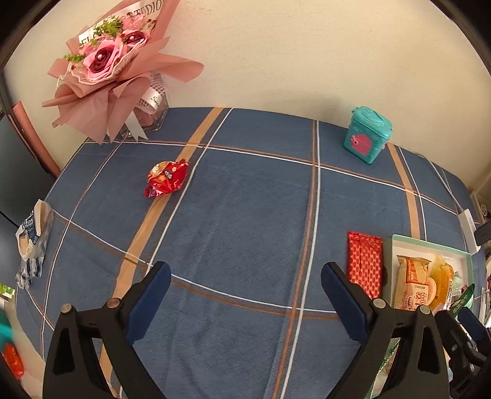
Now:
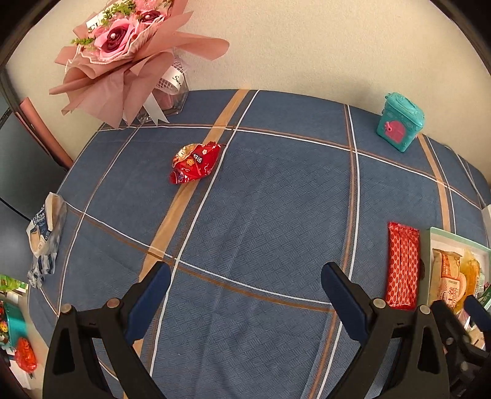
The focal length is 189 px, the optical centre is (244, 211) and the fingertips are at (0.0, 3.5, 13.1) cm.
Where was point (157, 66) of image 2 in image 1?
[137, 88]
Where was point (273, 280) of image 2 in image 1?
[232, 284]
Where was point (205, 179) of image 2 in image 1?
[176, 193]
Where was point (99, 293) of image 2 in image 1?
[81, 294]
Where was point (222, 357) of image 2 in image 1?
[187, 353]
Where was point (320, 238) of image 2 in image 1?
[277, 247]
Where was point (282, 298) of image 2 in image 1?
[241, 301]
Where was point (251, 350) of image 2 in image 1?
[213, 347]
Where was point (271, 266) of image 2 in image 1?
[230, 271]
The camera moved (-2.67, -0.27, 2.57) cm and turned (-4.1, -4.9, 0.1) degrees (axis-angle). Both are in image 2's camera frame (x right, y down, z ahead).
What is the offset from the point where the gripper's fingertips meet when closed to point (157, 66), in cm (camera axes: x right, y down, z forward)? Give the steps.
In image 1: (137, 88)
Lens distortion: too large to triangulate
Depth by eye ≈ 17.8 cm
Right of the camera ≈ -11.7 cm
Down from the camera ≈ -19.4 cm
From the fingertips = (right, down, depth) - fingertips = (-11.7, -19.4, 17.8) - (0.0, 3.5, 13.1) = (-11.7, -22.9, 4.7) cm
Would the fingertips close on that exact spot? no
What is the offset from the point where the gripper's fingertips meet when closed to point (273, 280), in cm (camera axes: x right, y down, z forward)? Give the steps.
In image 1: (232, 284)
Lens distortion: too large to triangulate
Depth by eye ≈ 19.1 cm
Right of the camera ≈ 3.1 cm
Down from the camera ≈ 7.5 cm
From the fingertips = (right, down, depth) - fingertips = (3.1, 7.5, 19.1) - (0.0, 3.5, 13.1) = (3.1, 4.0, 6.0) cm
Would the fingertips close on that exact spot? no
